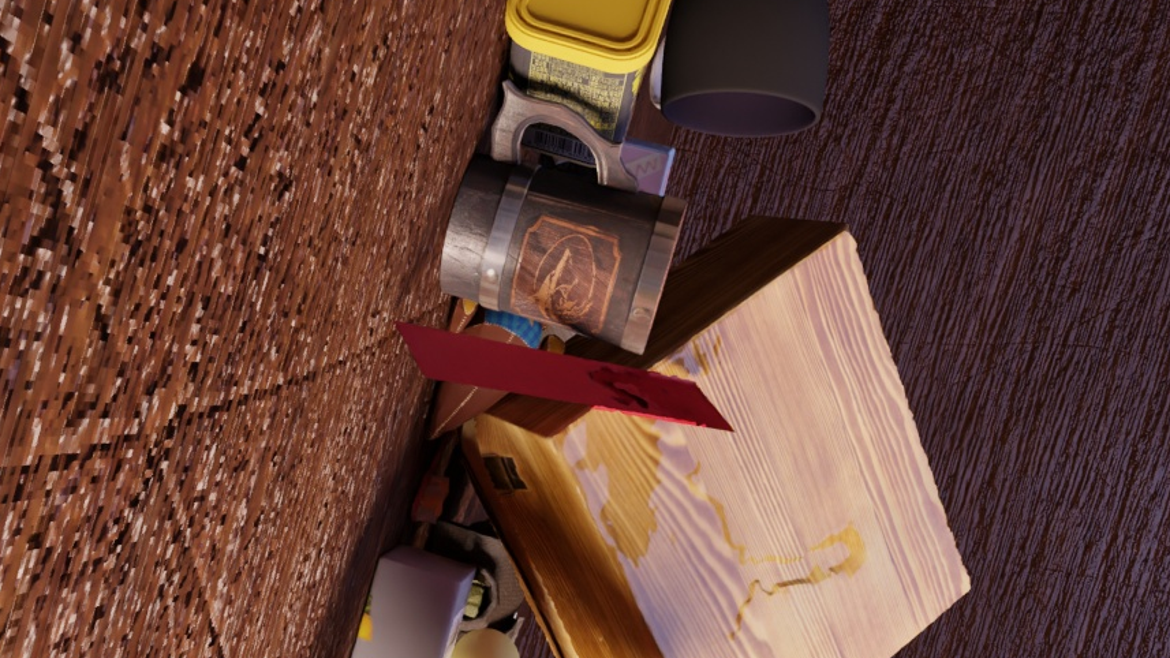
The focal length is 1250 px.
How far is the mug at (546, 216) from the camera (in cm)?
62.9
